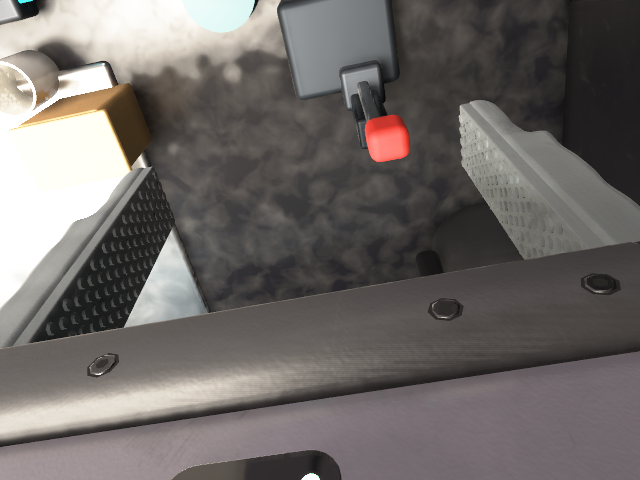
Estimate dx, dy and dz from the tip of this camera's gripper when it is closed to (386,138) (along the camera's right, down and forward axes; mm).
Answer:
(67, -69, 289)

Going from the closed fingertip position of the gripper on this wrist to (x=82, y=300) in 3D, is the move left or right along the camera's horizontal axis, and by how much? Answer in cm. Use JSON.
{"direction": "left", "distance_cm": 5.4}

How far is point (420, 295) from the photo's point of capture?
2.86 inches

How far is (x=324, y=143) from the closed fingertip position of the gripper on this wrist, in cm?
69.2

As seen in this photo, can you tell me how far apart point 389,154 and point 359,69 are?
257mm

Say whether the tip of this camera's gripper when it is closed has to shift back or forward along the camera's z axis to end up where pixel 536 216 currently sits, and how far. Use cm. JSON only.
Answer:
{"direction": "back", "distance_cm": 6.8}

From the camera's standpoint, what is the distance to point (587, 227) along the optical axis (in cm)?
9.7

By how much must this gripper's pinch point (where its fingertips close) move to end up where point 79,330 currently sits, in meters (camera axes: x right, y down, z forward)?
(-0.054, 0.049, -0.064)

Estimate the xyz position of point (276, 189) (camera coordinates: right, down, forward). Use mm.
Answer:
(-79, -92, 906)

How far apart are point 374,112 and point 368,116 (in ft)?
0.036

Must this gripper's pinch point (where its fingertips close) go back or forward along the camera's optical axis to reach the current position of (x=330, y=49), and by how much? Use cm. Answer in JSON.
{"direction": "forward", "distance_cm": 53.1}

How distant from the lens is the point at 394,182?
90.2 centimetres

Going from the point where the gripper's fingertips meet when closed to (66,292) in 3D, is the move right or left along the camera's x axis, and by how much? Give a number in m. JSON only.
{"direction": "left", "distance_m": 0.056}

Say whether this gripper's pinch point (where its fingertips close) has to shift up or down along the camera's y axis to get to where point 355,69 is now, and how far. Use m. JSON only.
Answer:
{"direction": "up", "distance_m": 0.208}

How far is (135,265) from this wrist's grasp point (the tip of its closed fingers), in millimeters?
70

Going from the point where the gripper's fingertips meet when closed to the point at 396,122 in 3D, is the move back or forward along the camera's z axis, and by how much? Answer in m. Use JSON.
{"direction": "forward", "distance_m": 0.297}

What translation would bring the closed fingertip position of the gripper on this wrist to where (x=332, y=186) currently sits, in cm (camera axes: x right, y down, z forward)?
(2.7, -7.0, 72.1)

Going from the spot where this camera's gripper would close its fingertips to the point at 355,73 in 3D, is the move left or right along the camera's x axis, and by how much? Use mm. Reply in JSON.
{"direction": "right", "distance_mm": 53}

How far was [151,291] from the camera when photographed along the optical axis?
39.53 inches
